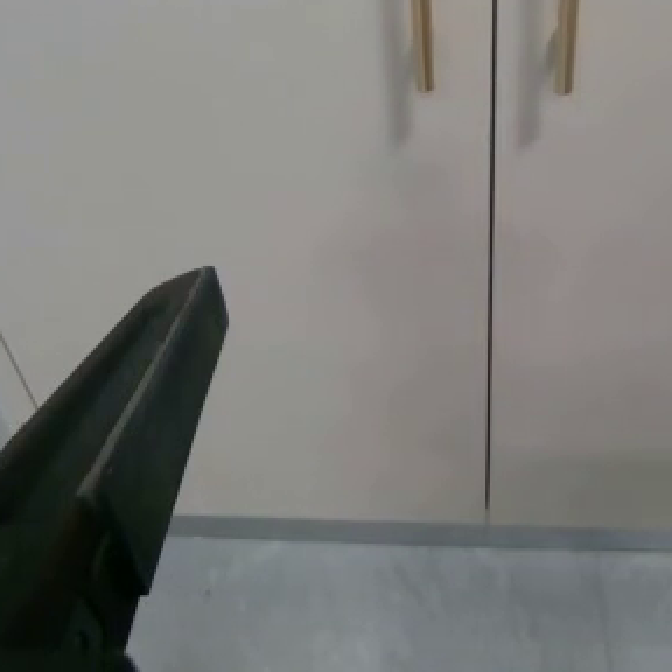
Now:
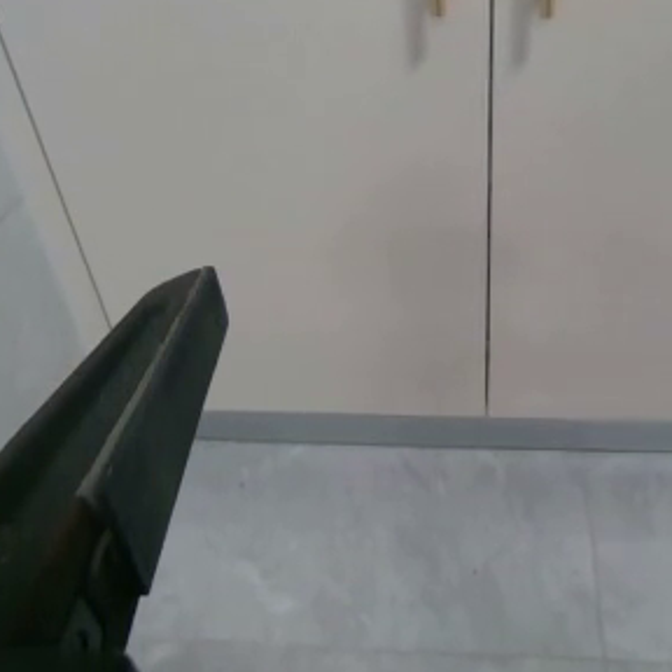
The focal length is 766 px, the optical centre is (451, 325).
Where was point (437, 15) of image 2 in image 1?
[425, 89]
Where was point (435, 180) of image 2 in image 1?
[425, 275]
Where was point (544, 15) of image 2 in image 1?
[561, 89]
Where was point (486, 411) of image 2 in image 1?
[486, 519]
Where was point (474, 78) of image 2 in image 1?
[473, 159]
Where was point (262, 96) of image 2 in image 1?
[212, 179]
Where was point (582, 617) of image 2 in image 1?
out of view
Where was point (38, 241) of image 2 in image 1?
out of view
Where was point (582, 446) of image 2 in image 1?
[595, 547]
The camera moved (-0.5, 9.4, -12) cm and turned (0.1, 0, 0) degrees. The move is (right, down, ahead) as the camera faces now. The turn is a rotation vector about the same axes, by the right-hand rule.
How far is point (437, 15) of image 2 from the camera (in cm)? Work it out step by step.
Same point in image 1: (425, 89)
Lens distortion: small
Without the rotation = (425, 89) rotated by (-0.1, 0, 0) degrees = (425, 90)
Disparity in y = 90 - 15 = 75 px
Pixels from centre = 90 - 325 = -235 px
Depth = (focal length * move down - pixels from centre * move ahead) / disparity = (766 * 9.4 - (-235) * (-12)) / 75 = (7200.4 - 2820) / 75 = 4380.4 / 75 = 58.4 cm
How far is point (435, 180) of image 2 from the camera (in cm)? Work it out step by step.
Same point in image 1: (425, 275)
Lens distortion: small
Without the rotation = (425, 275) rotated by (-0.1, 0, 0) degrees = (425, 276)
Disparity in y = 276 - 180 = 96 px
Pixels from centre = 276 - 325 = -49 px
Depth = (focal length * move down - pixels from centre * move ahead) / disparity = (766 * 9.4 - (-49) * (-12)) / 96 = (7200.4 - 588) / 96 = 6612.4 / 96 = 68.9 cm
